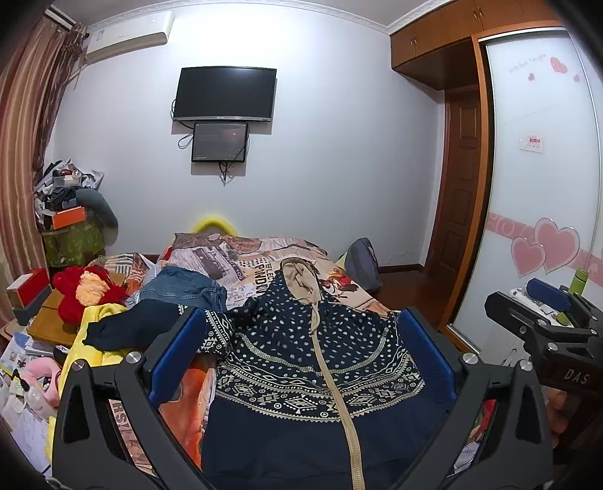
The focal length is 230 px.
Question: The spot at pixel [335, 436] and the spot at pixel [253, 176]: which is further from the camera?
Answer: the spot at pixel [253, 176]

Question: camera distance: the spot at pixel [423, 260] less than the spot at pixel [346, 153]?
Answer: no

Question: In this image, is the spot at pixel [290, 56] over 3.3 feet away from the camera?
Answer: yes

Question: If you stretched a string from the spot at pixel [346, 153] straight to the spot at pixel [290, 56], how long would it be? Round it. Say it as you would aloud.
Answer: three feet

Question: What distance separates the spot at pixel [178, 227] from the camera? Round it. Say it as you would aloud.
Answer: five feet

Question: Tell me the distance from the camera to the spot at pixel [134, 103]. Round it. Say it as you would aloud.
Answer: four feet

